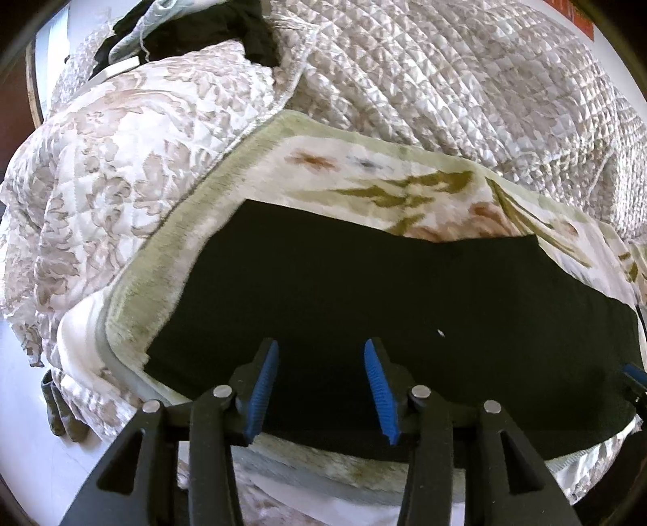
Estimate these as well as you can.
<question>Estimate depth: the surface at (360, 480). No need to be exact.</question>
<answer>Roughly 10 centimetres.</answer>
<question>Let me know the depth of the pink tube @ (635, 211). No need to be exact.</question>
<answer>There isn't a pink tube in this view.</answer>
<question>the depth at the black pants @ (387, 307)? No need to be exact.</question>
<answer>Its depth is about 17 centimetres.</answer>
